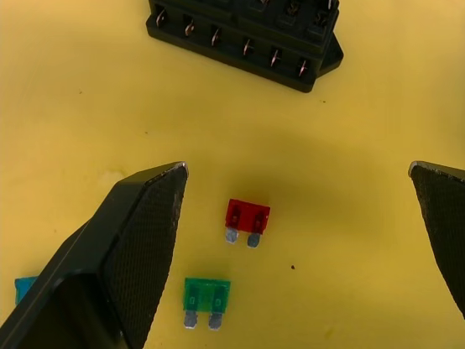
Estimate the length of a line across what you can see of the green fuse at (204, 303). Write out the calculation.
Actual size ≈ 1.7 cm
Endpoints: (183, 302), (227, 305)
Size in the image = √((227 - 183)² + (305 - 302)²) = 44 px
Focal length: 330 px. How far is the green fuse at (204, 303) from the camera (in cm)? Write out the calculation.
Distance from the camera = focal length · actual size / size in the image = 330 · 1.7 / 44 = 12.8 cm
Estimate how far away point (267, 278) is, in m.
0.135
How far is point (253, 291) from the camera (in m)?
0.133
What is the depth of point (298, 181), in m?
0.153
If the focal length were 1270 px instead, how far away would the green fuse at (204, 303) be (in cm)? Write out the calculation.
Distance from the camera = focal length · actual size / size in the image = 1270 · 1.7 / 44 = 49.1 cm
